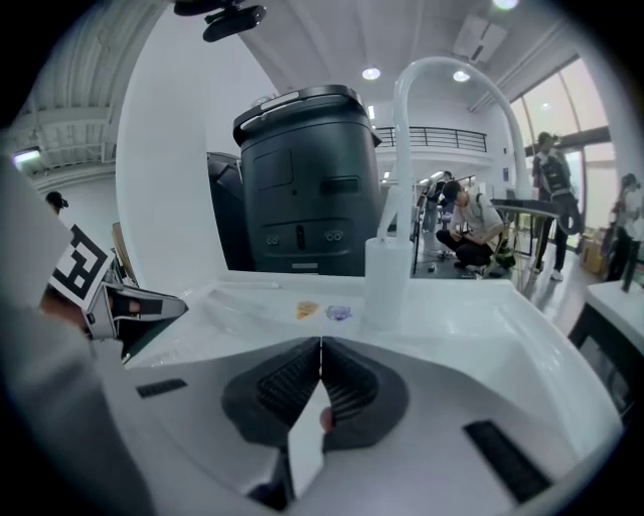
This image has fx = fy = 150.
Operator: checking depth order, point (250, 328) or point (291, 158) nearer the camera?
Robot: point (250, 328)
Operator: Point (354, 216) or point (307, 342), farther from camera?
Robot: point (354, 216)
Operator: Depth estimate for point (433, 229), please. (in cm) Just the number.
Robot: 314.6
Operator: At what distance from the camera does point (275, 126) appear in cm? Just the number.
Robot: 40.8
